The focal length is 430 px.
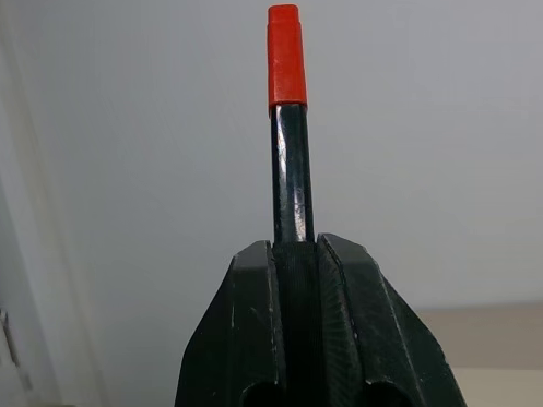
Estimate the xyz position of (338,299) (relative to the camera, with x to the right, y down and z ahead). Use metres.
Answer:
(0.011, 0.016, 0.071)

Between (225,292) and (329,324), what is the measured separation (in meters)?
0.018

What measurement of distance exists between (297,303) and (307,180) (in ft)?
0.106

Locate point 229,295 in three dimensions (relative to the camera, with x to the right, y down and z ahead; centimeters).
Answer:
(-0.7, 1.6, 7.3)

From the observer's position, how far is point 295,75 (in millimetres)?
117

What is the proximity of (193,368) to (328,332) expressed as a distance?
0.022m

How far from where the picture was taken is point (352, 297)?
7.0 cm

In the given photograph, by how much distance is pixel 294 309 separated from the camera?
0.087 meters

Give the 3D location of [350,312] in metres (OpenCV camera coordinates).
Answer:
(0.012, 0.017, 0.067)

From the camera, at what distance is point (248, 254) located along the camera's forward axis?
0.284ft

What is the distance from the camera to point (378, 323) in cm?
6.5

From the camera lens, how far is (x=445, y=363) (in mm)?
63

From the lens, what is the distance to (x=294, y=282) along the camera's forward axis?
0.294ft

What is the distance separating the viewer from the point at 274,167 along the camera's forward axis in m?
0.108

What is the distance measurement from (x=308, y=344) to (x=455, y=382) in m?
0.030

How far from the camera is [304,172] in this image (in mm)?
106
